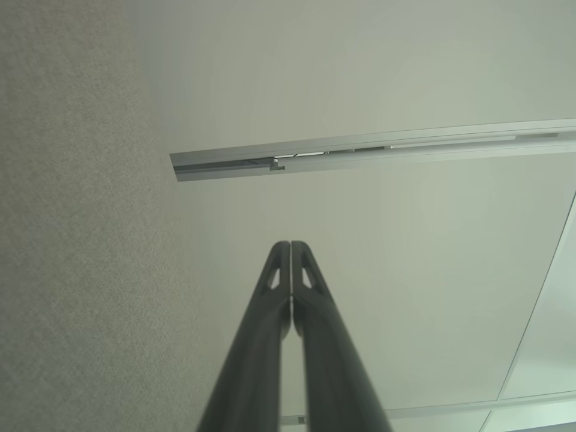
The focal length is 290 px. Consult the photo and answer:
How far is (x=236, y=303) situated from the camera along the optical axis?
886 mm

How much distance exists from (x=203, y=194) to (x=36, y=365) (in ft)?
2.00

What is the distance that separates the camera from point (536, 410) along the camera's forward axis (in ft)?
3.78

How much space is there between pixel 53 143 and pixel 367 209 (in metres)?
0.68

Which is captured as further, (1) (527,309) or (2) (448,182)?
(1) (527,309)

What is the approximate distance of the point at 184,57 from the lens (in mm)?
598

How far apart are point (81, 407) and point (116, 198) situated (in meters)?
0.15

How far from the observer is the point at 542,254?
31.66 inches

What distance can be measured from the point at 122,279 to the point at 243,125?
494 mm

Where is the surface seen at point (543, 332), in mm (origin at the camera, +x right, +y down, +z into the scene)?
(888, 404, 939)

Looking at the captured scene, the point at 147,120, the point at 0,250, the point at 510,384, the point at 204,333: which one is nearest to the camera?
the point at 0,250

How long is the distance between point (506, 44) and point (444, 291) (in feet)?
2.13

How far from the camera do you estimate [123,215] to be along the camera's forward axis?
249 mm

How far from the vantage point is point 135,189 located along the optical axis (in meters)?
0.28

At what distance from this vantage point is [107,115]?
24.4cm

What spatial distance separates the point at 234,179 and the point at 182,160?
12.6 cm

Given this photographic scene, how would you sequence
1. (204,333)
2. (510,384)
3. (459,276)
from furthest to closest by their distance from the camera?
(510,384)
(459,276)
(204,333)

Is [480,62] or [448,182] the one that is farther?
[448,182]

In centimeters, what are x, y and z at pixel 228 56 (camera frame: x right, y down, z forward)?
(-11.8, -32.1, 59.7)

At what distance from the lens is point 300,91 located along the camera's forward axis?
2.060 feet

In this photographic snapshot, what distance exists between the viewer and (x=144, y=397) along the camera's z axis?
24.4 centimetres

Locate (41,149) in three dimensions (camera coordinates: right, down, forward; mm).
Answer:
(-143, -39, 171)

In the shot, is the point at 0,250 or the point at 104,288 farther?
the point at 104,288
